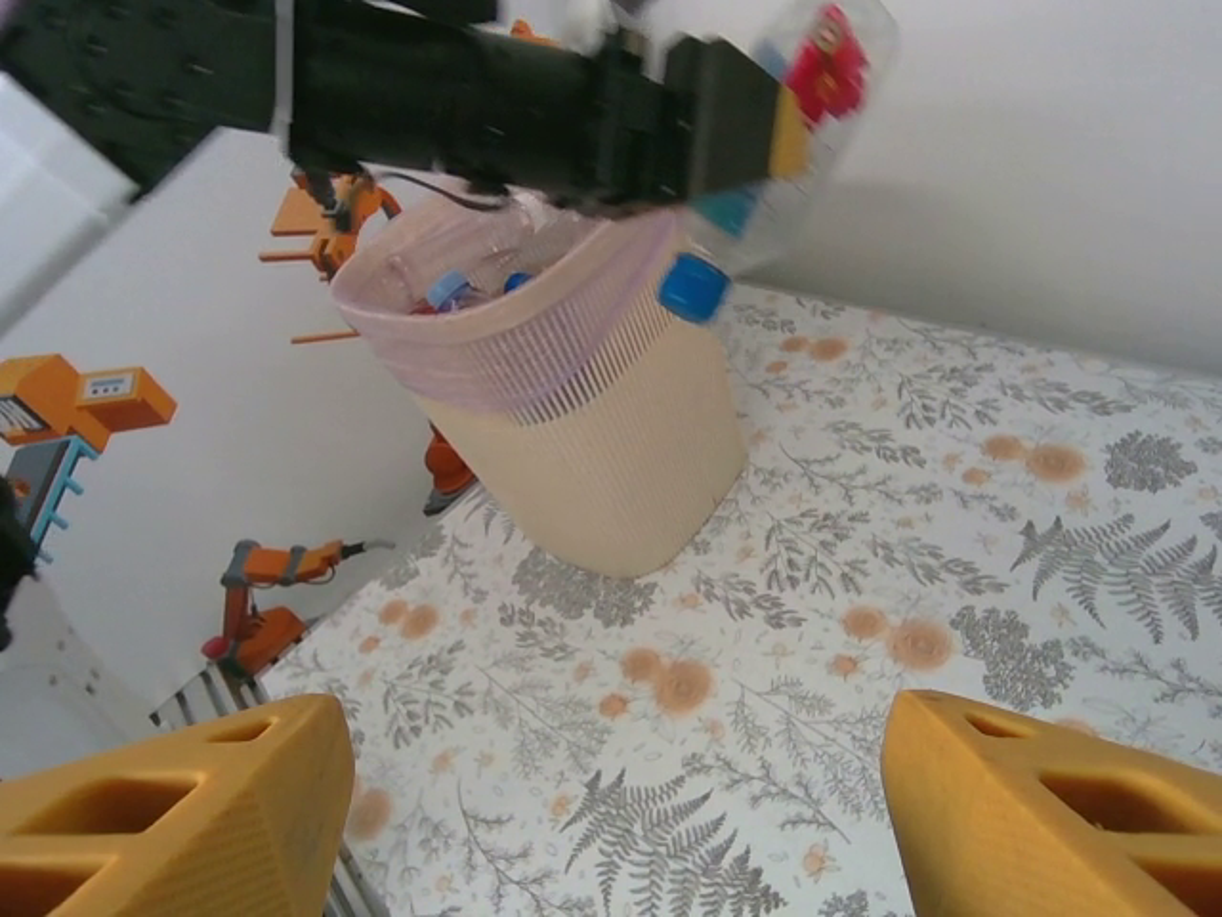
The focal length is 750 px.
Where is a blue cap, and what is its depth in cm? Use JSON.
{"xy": [694, 287], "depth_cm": 33.1}
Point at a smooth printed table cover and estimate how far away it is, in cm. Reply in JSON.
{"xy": [969, 514], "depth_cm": 58.3}
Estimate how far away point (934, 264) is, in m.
0.77
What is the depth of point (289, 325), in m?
0.73
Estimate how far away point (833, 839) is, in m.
0.45
